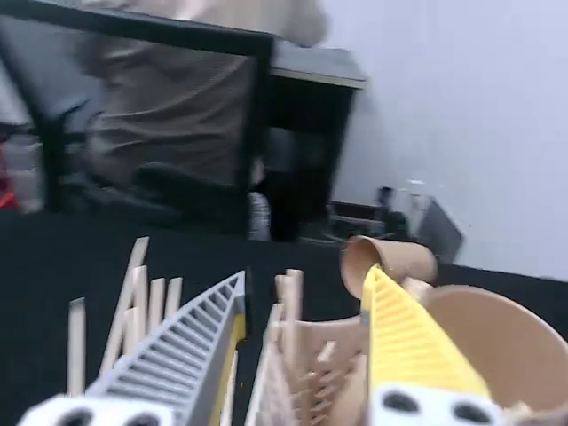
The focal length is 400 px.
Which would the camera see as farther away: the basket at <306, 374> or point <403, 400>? The basket at <306, 374>.
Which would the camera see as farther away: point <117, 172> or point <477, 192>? Point <477, 192>.
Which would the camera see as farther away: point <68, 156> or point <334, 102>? Point <334, 102>.
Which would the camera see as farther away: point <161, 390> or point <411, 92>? Point <411, 92>.
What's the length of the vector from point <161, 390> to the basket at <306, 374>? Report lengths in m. 0.166 m.
